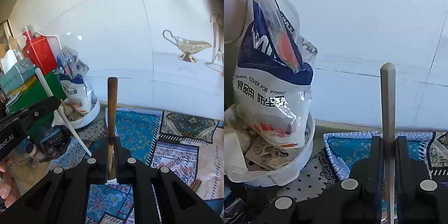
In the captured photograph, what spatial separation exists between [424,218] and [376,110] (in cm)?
36.2

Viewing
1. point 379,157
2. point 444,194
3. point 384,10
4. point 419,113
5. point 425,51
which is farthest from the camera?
point 419,113

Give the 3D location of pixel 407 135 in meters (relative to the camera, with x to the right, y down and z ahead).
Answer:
(0.144, 0.050, 0.419)

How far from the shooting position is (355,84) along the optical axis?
15.34 inches

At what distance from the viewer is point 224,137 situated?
12.10 inches

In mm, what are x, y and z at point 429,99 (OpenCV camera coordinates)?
(176, -23, 380)

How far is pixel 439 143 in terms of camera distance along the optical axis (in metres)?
0.428

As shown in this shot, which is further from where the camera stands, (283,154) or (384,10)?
(283,154)

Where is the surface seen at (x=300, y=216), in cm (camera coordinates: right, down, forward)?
(-1.5, 3.8, 7.3)

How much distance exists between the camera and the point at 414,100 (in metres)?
0.388

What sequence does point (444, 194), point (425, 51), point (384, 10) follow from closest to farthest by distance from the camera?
point (444, 194) → point (384, 10) → point (425, 51)

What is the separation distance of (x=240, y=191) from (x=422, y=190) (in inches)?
12.64

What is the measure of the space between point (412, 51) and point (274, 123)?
24.6cm

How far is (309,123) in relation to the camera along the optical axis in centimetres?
38.1

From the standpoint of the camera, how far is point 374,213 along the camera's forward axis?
0.071 meters

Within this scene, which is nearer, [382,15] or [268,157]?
[382,15]

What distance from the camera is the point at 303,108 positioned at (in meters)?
0.316

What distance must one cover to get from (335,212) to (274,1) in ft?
0.780

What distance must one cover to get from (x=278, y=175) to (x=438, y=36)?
328mm

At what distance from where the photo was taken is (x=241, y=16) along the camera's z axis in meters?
0.338

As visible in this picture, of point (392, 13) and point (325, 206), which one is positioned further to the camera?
point (392, 13)

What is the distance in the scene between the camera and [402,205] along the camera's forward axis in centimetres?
7.1

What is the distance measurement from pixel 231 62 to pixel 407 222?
43.6 centimetres
